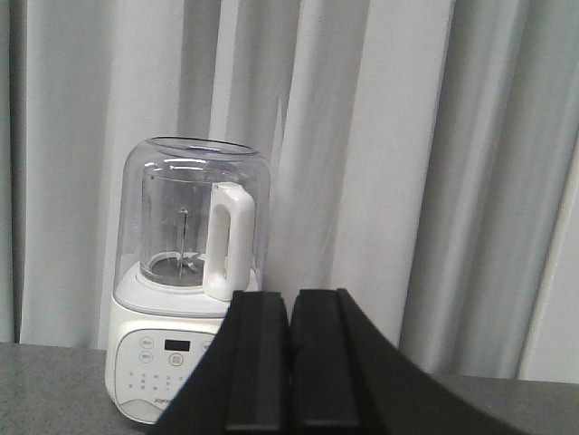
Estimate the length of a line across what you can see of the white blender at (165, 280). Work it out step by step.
Actual size ≈ 20.3 cm
Opposite edges: (114, 275), (259, 289)
Apparent size = sqrt((259 - 114)^2 + (289 - 275)^2) = 146 px
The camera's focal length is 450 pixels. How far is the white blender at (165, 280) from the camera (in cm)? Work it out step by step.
Distance from the camera = focal length * actual size / apparent size = 450 * 20.3 / 146 = 62.6 cm
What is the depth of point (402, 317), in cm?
75.9
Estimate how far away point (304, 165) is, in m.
0.71
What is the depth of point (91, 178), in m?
0.71
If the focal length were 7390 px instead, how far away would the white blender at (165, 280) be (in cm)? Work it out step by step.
Distance from the camera = focal length * actual size / apparent size = 7390 * 20.3 / 146 = 1027.5 cm
